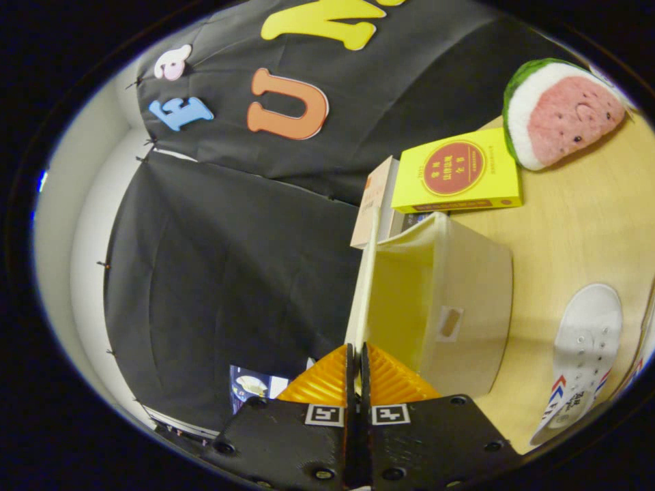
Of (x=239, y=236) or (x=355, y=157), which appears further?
(x=239, y=236)

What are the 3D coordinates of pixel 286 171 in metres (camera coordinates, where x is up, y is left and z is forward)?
(0.373, 0.192, 0.915)

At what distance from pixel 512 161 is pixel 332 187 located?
76.0cm

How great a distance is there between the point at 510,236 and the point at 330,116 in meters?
0.621

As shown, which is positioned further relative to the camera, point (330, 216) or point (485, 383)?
point (330, 216)

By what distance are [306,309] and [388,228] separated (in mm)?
712

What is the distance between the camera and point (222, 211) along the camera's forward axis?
3.241 feet

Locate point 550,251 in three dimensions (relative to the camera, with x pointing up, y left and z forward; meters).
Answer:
(-0.006, -0.286, 0.172)

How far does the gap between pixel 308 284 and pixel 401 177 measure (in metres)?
0.735

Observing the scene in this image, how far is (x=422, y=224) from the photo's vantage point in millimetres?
233

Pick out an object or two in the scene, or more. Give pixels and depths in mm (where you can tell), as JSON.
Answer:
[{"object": "cream fabric storage box", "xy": [471, 307], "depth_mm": 188}, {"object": "watermelon-slice plush", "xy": [560, 113]}, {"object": "yellow book", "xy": [459, 170], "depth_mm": 318}, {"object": "table", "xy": [602, 218]}]

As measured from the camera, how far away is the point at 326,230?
1.011 meters

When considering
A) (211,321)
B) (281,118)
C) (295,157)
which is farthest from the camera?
(211,321)

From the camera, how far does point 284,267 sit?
101.3 cm

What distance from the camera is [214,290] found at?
97.3 cm

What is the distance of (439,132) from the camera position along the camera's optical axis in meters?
0.489

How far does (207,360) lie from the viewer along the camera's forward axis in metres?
0.895

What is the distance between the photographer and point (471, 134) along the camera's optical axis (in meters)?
0.307
